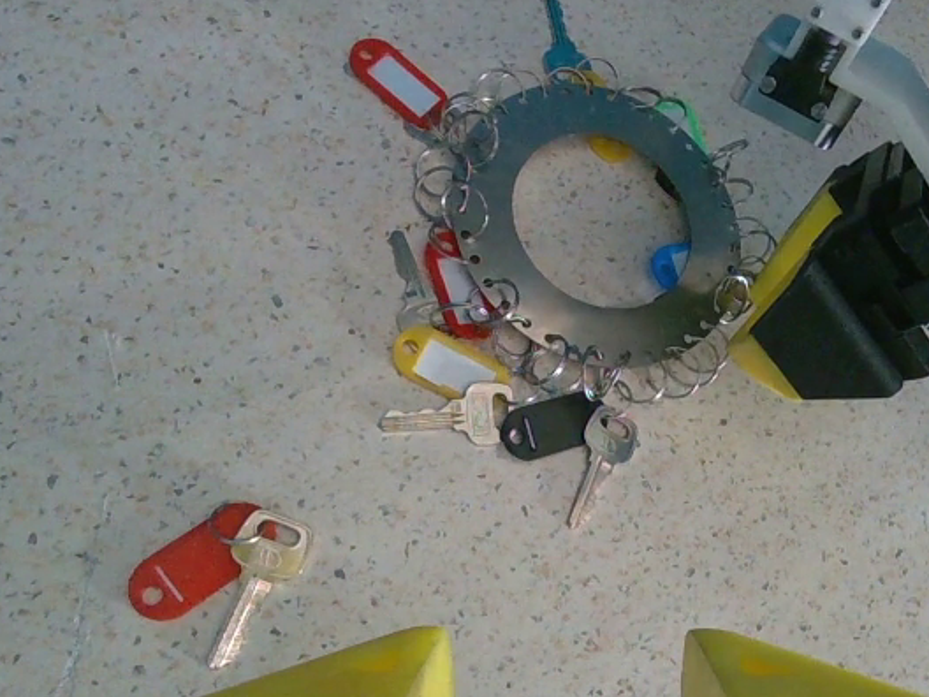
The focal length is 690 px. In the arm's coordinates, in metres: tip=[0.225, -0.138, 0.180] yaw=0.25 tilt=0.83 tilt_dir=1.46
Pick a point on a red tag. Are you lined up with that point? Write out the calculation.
Red tag: at (190, 560)
Where the gripper would land if lowered vertically: (399, 632)
Gap right in the picture: about -0.070 m
Gap up in the picture: about 0.023 m
Picture right, in the arm's axes = (cos(yaw), sin(yaw)) = (cos(0.25), sin(0.25)) = (0.969, 0.247)
Picture up, in the arm's axes = (-sin(yaw), cos(yaw)) = (-0.247, 0.969)
Move = gap right * picture right + gap up * picture up = -0.070 * (0.969, 0.247) + 0.023 * (-0.247, 0.969) = (-0.074, 0.005) m
New position = tip + move = (0.225, -0.138) + (-0.074, 0.005) = (0.151, -0.133) m
Distance to move = sqrt((-0.074)^2 + 0.005^2) = 0.074 m
Lined up (within 0.02 m)? 0.074 >= 0.02, so no
